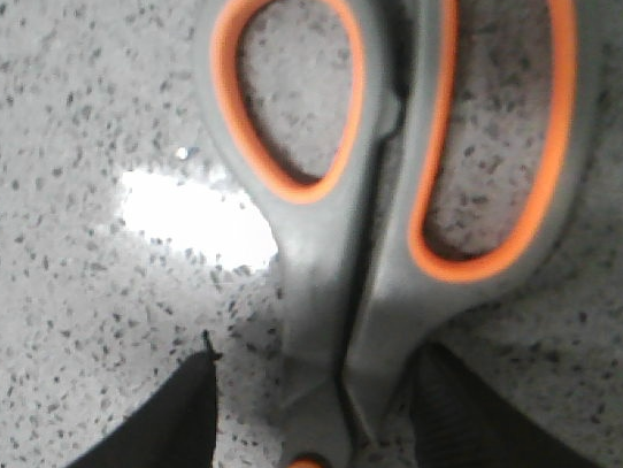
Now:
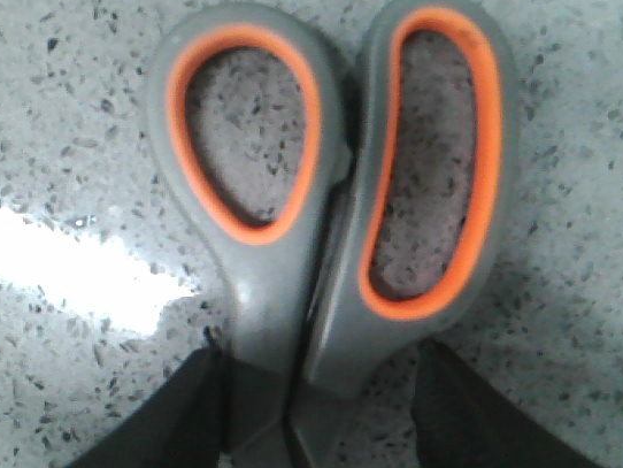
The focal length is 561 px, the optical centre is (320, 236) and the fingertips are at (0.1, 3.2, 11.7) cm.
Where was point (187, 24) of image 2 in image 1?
out of view
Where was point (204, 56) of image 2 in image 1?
[249, 9]
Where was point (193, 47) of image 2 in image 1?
[235, 1]
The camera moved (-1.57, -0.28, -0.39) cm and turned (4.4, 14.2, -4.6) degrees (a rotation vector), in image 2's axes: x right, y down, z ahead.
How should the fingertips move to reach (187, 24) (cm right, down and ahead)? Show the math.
Match in image 1: out of view, so can't triangulate
Depth ≈ 11.0 cm
Right of the camera = (x - centre x) × depth / focal length = (187 - 320) × 11.0 / 561 = -2.6 cm
Down from the camera = (y - centre y) × depth / focal length = (24 - 236) × 11.0 / 561 = -4.2 cm
Offset = (right, down, depth) - fingertips = (-2.6, -4.2, 11.0) - (0.1, 3.2, 11.7) = (-2.7, -7.4, -0.7) cm
Between the fingers? no
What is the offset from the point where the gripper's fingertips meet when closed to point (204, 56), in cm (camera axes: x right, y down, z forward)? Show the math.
Match in image 1: (249, 9)
Lens distortion: small
Without the rotation = (249, 9) rotated by (-4.4, -14.2, 4.6) degrees = (122, 35)
Shift in x = 122 - 204 = -82 px
Pixels from centre = 122 - 320 = -198 px
Depth = (focal length × move right - pixels from centre × move ahead) / shift = (561 × (-1.57) - (-198) × (-0.39)) / (-82) = (-880.77 - 77.22) / (-82) = -957.99 / (-82) = 11.7 cm
Right of the camera = (x - centre x) × depth / focal length = (204 - 320) × 11.7 / 561 = -2.4 cm
Down from the camera = (y - centre y) × depth / focal length = (56 - 236) × 11.7 / 561 = -3.8 cm
Offset = (right, down, depth) - fingertips = (-2.4, -3.8, 11.7) - (0.1, 3.2, 11.7) = (-2.5, -7.0, 0.0) cm
Between the fingers? no
